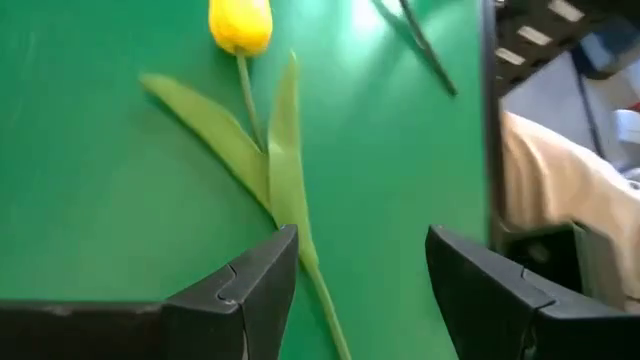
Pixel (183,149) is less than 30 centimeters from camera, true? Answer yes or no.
yes
